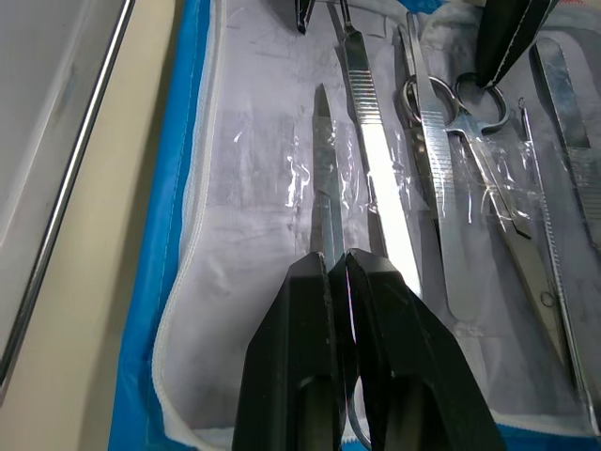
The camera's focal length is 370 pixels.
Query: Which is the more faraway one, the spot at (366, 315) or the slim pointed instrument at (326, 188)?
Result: the slim pointed instrument at (326, 188)
